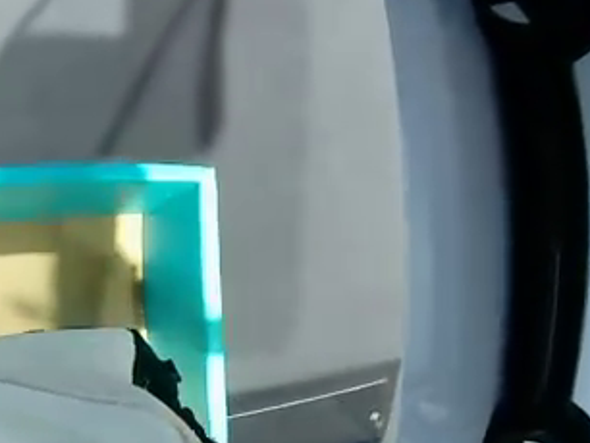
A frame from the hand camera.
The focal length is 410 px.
depth difference (pixel x=544, y=305 farther than pixel x=421, y=405) - 25.7 cm
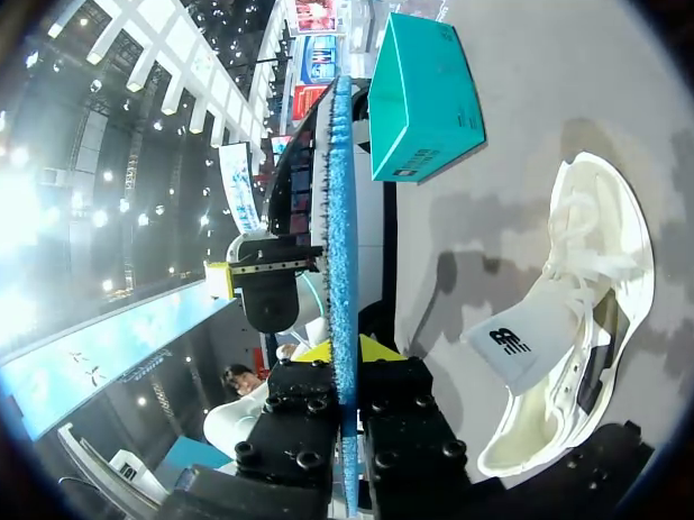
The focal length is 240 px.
depth difference (pixel x=467, y=281 farther than pixel x=490, y=306) - 7.9 cm
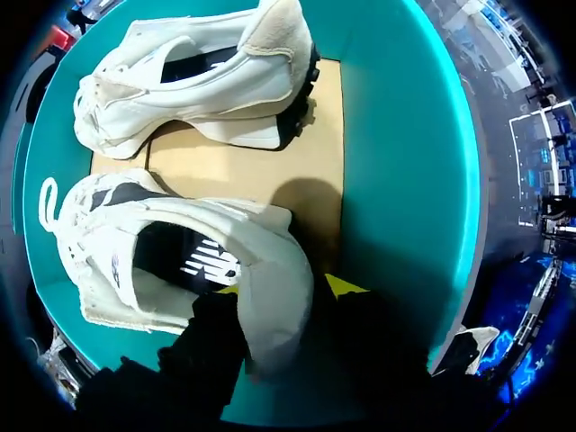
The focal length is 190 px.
depth difference (pixel x=287, y=201 farther than the shoebox at x=406, y=162) - 9.7 cm
